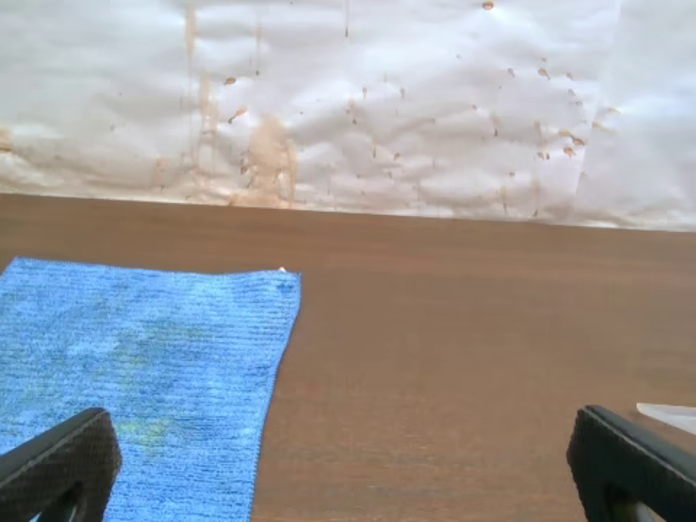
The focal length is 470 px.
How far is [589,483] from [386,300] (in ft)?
1.194

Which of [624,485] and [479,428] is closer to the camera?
[624,485]

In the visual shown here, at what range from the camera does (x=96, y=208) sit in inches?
23.83

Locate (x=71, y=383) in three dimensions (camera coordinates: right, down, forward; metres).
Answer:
(-0.198, 0.088, 0.328)

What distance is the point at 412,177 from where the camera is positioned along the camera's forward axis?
0.609 meters

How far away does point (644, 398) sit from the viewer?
35.5cm

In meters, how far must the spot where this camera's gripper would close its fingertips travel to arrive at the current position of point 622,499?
0.051

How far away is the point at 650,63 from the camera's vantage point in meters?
0.543

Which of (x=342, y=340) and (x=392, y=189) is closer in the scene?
(x=342, y=340)

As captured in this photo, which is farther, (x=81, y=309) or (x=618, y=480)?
(x=81, y=309)

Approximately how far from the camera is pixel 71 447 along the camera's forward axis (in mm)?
84

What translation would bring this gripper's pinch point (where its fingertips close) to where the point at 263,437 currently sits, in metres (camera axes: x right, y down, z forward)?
(-0.052, 0.078, 0.206)

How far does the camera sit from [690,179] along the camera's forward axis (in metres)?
0.601

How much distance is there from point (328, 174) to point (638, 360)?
39.5cm

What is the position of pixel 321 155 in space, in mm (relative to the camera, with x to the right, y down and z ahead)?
(-35, -134, 601)

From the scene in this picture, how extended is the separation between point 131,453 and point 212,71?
1.454 ft

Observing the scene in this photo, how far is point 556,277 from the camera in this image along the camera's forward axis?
1.658 ft

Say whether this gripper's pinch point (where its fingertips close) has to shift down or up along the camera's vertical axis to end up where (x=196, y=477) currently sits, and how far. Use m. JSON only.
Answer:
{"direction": "down", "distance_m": 0.090}

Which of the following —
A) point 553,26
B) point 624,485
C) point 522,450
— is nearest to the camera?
point 624,485

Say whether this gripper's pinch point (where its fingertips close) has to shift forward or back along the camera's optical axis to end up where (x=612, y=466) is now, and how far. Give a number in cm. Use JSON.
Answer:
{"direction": "back", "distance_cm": 1.8}

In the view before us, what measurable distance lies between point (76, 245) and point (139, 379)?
25.6 centimetres

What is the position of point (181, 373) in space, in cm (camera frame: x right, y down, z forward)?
(-12.4, 8.4, 34.6)

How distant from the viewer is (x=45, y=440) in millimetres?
80

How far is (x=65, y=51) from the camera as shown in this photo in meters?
0.551

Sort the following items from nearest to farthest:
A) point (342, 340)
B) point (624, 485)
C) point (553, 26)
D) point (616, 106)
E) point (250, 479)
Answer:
point (624, 485), point (250, 479), point (342, 340), point (553, 26), point (616, 106)

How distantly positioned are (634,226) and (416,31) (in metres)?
0.382

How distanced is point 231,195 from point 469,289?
0.338 m
